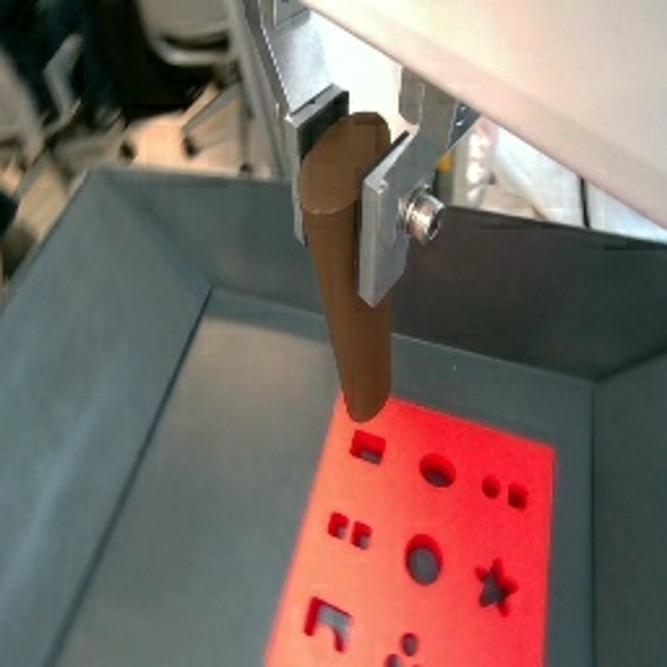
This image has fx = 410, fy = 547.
> how far the peg at (x=353, y=290) from the point at (x=58, y=337)
(Unit: centimetres)
If something is missing from the image, reply 'skip'.
50.4 centimeters.
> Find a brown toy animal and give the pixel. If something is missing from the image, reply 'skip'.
skip
> Can you tell how far the point at (x=170, y=647) is from the camera, in centimetres?
44.0 centimeters.
